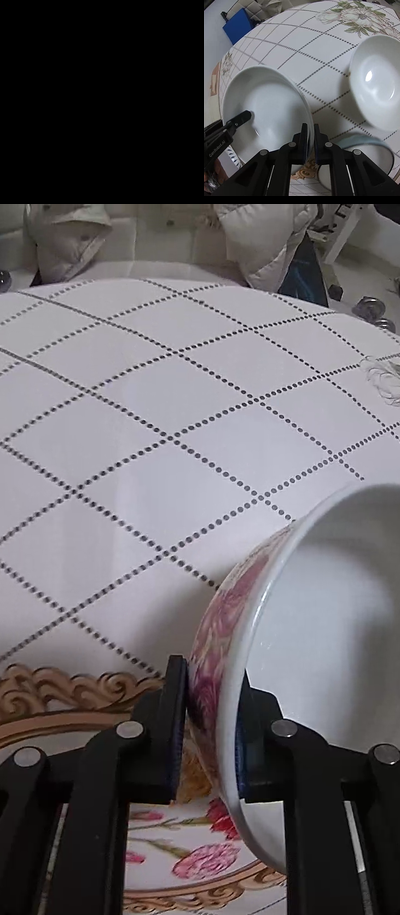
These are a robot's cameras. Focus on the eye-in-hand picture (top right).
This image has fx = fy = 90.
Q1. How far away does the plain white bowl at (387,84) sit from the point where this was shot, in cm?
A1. 10

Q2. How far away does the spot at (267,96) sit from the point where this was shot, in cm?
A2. 16

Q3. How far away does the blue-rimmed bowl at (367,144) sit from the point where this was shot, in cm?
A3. 8

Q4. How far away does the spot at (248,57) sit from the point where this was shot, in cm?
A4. 23

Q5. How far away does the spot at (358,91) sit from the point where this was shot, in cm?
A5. 13

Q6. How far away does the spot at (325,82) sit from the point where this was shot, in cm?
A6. 15

